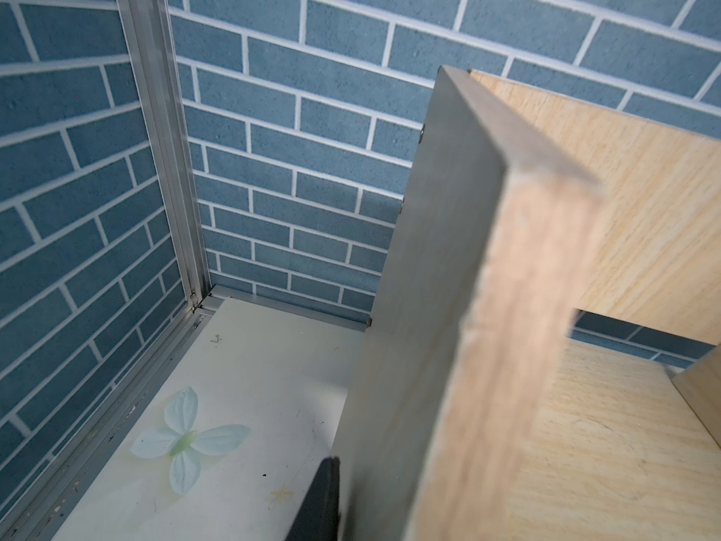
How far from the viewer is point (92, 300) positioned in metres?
0.356

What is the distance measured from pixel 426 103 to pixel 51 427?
53.3 cm

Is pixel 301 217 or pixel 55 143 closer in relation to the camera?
pixel 55 143

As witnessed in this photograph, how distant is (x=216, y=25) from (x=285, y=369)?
1.286 feet

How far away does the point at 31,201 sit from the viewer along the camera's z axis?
10.84 inches

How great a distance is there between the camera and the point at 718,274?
0.152 metres

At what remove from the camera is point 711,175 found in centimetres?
13.2

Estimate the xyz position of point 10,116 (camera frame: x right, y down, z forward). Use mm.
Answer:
(-274, -113, 250)

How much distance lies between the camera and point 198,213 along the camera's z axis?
477 millimetres

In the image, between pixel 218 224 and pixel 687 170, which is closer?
pixel 687 170

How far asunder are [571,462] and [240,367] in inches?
15.41

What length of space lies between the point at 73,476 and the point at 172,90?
416 millimetres

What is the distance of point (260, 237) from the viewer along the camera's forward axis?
482 mm

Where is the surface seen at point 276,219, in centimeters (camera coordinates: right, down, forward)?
(-12.5, -7.0, 45.9)

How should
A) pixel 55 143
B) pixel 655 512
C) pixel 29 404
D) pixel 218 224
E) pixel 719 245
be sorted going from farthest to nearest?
1. pixel 218 224
2. pixel 29 404
3. pixel 55 143
4. pixel 719 245
5. pixel 655 512

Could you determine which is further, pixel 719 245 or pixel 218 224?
pixel 218 224

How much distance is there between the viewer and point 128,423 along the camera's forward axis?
36.1 cm

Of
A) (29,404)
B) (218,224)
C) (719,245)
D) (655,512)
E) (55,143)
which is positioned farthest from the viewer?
(218,224)

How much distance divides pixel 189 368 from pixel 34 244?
0.667ft

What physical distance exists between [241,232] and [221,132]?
0.456 feet

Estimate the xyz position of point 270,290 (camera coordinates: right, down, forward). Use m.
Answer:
(-0.159, 0.034, 0.540)

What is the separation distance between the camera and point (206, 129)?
1.323 ft

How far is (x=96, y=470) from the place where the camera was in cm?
32.6
